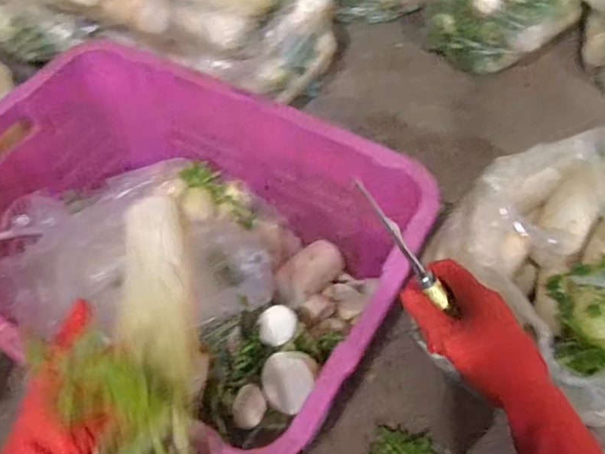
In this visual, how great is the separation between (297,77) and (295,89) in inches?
1.16

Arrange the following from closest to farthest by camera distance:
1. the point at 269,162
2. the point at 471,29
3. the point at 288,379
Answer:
the point at 288,379 → the point at 269,162 → the point at 471,29

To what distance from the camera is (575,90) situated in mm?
1307

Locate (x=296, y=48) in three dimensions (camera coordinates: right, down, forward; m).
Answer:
(-0.009, -0.364, 1.105)

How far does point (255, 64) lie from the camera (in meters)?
1.073

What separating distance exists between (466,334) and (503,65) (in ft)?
3.398

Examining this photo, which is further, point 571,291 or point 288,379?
point 571,291

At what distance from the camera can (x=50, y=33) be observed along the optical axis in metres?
1.186

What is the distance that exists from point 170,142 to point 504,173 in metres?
0.589

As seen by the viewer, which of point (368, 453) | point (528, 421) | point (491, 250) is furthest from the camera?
point (368, 453)

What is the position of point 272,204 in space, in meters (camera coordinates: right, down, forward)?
(-0.054, -0.042, 1.026)

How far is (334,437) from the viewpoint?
0.909 metres

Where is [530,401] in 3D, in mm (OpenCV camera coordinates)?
(173, 132, 401)

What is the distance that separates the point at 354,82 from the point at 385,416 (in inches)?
30.04

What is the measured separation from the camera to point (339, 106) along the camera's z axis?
50.34 inches

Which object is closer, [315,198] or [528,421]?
[528,421]

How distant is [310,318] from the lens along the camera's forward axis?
850mm

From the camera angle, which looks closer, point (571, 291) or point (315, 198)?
point (571, 291)

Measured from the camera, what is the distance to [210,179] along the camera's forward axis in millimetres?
981

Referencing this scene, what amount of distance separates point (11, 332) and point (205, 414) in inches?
9.97

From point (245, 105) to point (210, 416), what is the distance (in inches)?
18.36

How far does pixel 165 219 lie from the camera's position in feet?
1.885

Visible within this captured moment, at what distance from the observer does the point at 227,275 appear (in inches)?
29.49
